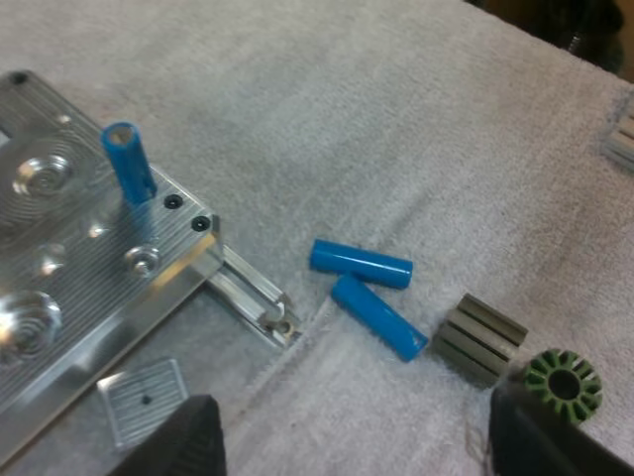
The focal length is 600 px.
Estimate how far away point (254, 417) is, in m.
0.337
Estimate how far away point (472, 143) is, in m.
0.452
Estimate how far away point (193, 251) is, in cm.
32.8
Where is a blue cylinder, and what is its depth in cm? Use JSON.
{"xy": [351, 293], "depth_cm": 36.5}
